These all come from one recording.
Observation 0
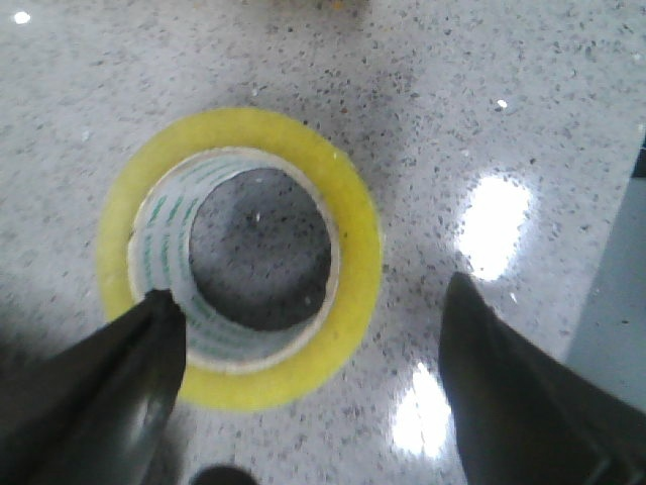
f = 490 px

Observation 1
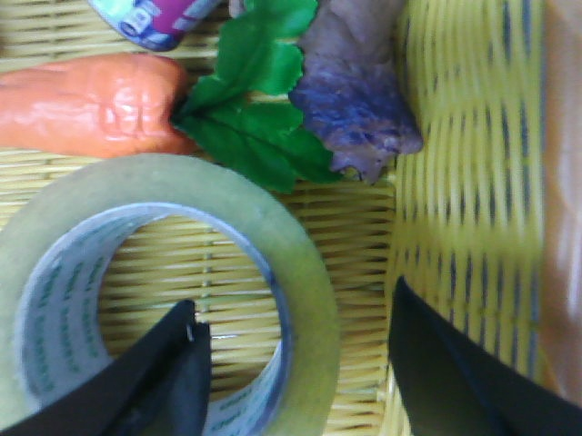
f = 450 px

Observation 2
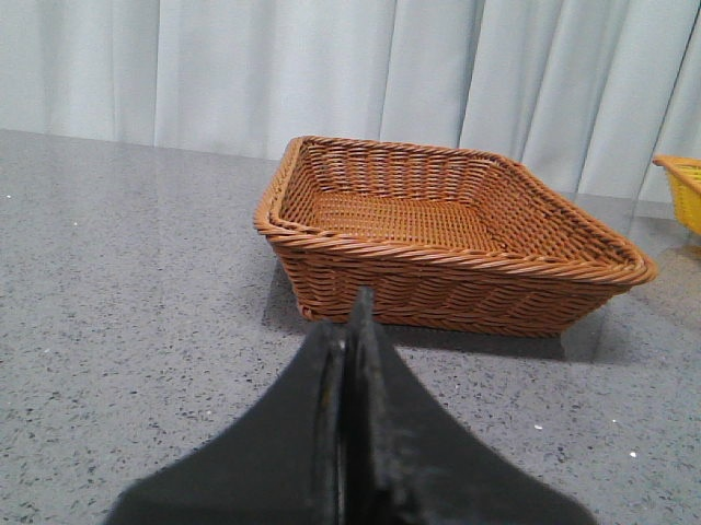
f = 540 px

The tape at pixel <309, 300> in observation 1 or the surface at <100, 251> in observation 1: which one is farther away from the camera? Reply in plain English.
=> For the tape at pixel <309, 300> in observation 1 versus the surface at <100, 251> in observation 1, the deeper object is the surface at <100, 251> in observation 1.
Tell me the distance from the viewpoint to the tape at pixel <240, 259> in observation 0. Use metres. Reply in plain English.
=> The tape at pixel <240, 259> in observation 0 sits 0.23 metres from the camera.
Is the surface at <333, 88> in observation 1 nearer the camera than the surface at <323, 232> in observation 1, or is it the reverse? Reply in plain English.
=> Between the surface at <333, 88> in observation 1 and the surface at <323, 232> in observation 1, the one closer to the camera is the surface at <333, 88> in observation 1.
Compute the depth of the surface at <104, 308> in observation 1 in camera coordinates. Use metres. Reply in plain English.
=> The depth of the surface at <104, 308> in observation 1 is 0.18 metres.
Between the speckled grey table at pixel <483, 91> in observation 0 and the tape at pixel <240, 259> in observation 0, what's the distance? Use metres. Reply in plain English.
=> Going straight from the speckled grey table at pixel <483, 91> in observation 0 to the tape at pixel <240, 259> in observation 0 covers 0.13 metres.
